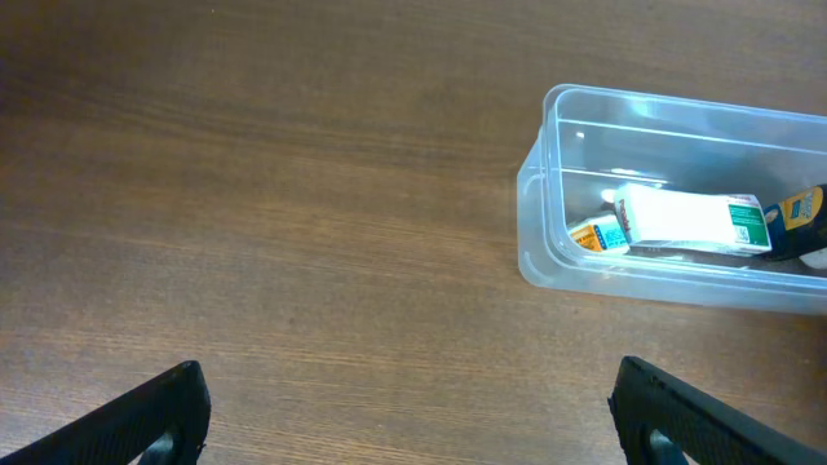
### The green label: still ahead of the fingertips after they advance 10 cm in the direction they face? Format: JSON
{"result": true}

### Side offset from my fingertips to the green label in centimeters? Round it. Format: JSON Use signs: + is left.
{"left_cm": -28}

